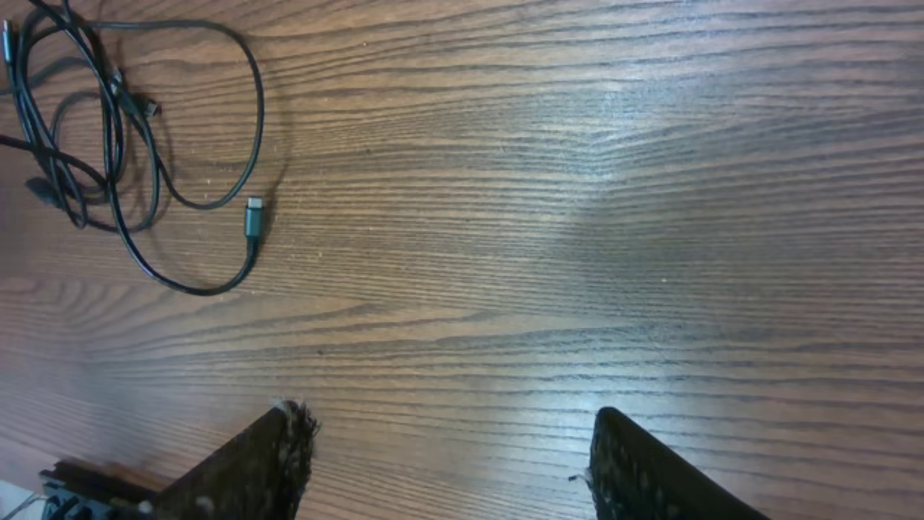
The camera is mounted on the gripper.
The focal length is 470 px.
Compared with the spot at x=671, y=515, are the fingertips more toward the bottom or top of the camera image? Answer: Top
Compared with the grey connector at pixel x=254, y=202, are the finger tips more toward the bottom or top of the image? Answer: Bottom
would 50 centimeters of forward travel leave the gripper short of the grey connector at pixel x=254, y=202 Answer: No
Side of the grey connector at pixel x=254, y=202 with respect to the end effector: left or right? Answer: left
